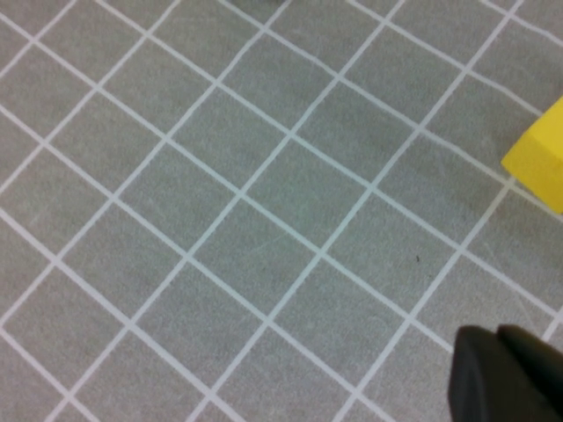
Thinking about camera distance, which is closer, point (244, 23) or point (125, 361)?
point (125, 361)

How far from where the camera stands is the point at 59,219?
25.8 cm

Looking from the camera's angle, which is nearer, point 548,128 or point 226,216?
point 548,128

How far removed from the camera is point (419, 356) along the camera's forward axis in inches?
8.95

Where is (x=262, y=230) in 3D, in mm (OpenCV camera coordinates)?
(-8, 3, 248)

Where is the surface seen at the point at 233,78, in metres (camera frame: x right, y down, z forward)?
(-0.024, -0.074, 0.272)

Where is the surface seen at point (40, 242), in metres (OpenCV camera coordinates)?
(-0.113, 0.009, 0.255)

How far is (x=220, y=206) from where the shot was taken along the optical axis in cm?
25.3

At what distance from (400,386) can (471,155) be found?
11.1 cm

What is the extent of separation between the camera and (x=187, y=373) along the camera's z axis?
0.23m

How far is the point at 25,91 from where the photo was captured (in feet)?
0.92

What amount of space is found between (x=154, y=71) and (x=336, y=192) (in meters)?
0.12

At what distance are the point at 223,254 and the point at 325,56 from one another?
114 millimetres

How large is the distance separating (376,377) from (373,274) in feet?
0.14

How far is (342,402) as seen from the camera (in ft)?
0.74

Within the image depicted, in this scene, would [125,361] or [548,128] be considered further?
[125,361]

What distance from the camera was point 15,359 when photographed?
24.1 centimetres

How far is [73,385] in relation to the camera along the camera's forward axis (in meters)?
0.23

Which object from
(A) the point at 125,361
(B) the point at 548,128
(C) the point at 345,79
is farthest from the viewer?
(C) the point at 345,79

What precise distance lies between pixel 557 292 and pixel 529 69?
4.28 inches

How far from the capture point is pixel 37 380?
237 mm

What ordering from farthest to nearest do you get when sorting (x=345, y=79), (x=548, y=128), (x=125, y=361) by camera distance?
(x=345, y=79), (x=125, y=361), (x=548, y=128)
